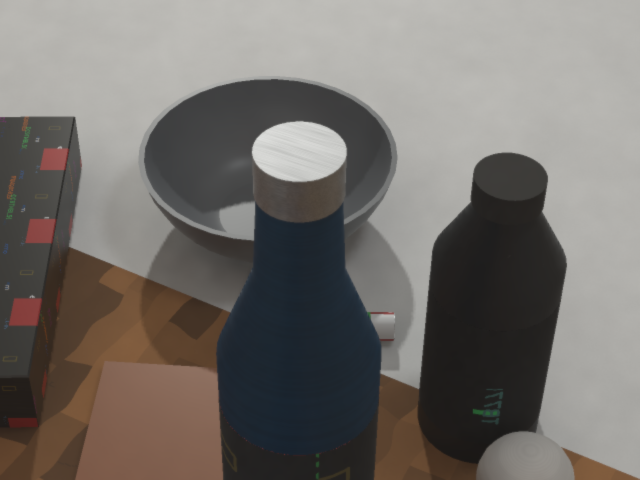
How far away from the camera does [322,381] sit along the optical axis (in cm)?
47.5

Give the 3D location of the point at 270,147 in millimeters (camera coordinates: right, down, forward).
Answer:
(-16, -29, 438)

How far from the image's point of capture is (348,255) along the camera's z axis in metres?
0.738

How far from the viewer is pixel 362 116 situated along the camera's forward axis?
0.759 metres

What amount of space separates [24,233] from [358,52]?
276 mm

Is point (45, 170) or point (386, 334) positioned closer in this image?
point (386, 334)

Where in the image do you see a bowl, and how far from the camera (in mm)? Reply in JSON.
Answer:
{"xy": [217, 155], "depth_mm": 775}

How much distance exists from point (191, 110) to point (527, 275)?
26.8 centimetres

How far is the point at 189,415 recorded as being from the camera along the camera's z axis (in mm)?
648

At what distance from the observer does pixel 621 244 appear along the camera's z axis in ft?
2.451

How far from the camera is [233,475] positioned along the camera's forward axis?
1.715 ft

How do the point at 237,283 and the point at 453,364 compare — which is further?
the point at 237,283

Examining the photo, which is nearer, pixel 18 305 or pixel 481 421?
pixel 481 421

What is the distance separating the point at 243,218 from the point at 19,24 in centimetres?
24.4

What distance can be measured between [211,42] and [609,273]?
30.5 cm

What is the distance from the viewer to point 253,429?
49.2 centimetres

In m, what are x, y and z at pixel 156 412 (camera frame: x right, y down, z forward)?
(-0.077, 0.081, 0.649)

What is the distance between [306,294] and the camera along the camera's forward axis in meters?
0.459
